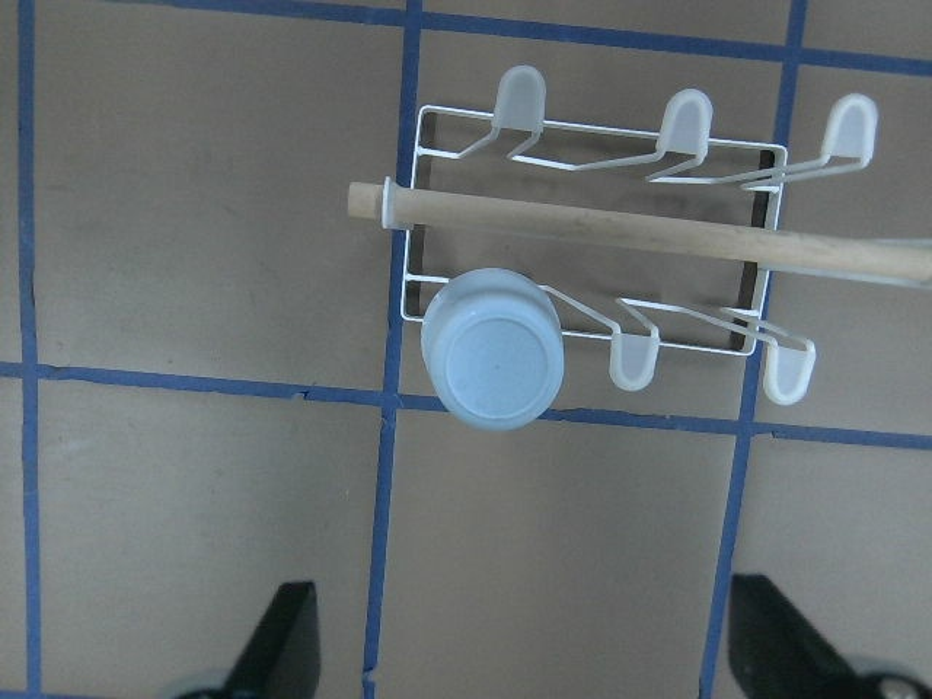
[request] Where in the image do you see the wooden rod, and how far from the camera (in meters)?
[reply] (583, 224), 0.26 m
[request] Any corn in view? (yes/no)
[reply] No
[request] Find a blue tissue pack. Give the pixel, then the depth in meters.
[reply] I don't see the blue tissue pack anywhere in the frame.
